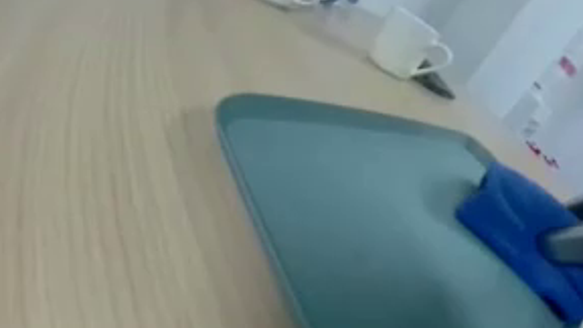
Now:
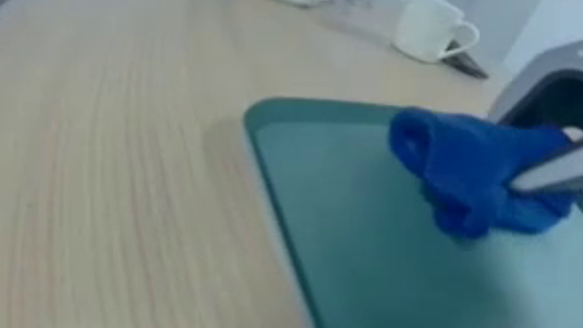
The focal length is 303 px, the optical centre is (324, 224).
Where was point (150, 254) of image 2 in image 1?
[129, 242]
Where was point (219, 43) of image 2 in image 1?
[201, 34]
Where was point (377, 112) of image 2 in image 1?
[354, 116]
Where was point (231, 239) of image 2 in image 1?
[214, 233]
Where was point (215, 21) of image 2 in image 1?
[197, 11]
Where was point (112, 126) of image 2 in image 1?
[89, 105]
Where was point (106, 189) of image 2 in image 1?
[82, 171]
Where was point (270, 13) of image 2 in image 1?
[251, 10]
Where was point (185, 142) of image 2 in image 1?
[165, 130]
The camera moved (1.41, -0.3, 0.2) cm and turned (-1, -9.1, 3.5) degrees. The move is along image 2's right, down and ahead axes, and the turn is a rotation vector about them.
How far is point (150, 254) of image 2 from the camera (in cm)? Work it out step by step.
In image 1: (129, 242)
Lens distortion: too large to triangulate
Depth ≈ 11.5 cm
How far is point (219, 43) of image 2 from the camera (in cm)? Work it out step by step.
In image 1: (201, 34)
Lens distortion: too large to triangulate
Depth ≈ 25.7 cm
